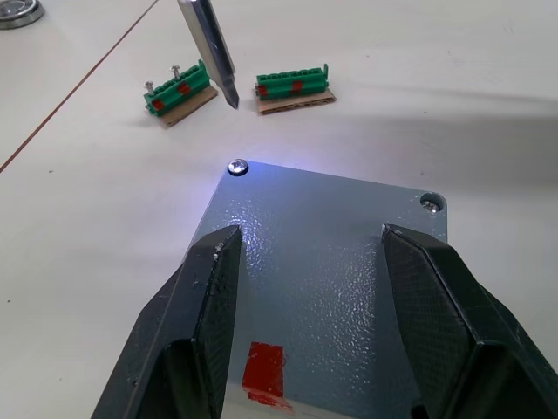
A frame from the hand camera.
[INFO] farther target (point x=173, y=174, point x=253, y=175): Point x=173, y=174.
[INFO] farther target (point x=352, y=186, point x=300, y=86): Point x=300, y=86.
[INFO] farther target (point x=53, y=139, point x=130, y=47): Point x=130, y=47.
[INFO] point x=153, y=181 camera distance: 20 centimetres.
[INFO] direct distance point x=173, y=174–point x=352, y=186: 12 centimetres.
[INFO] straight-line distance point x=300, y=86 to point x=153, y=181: 11 centimetres.
